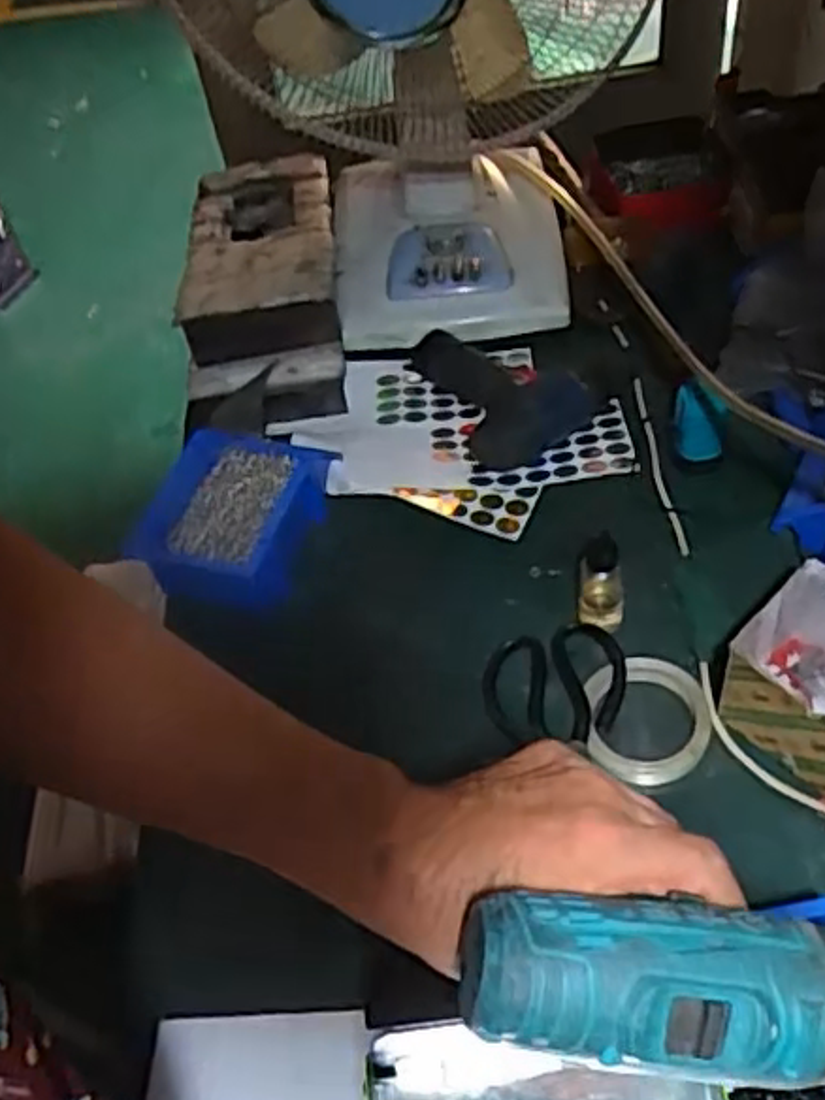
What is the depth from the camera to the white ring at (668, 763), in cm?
78.2
